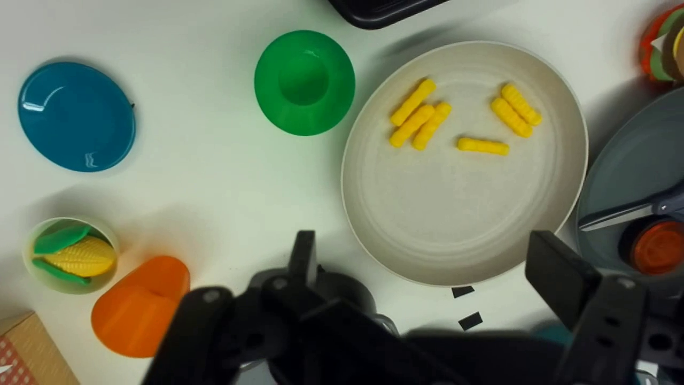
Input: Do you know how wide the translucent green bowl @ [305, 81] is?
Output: About 0.082 m, judging by the image.
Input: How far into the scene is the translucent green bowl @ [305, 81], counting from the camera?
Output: About 0.318 m from the camera.
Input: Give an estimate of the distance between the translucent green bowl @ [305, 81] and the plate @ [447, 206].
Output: Approximately 0.211 m.
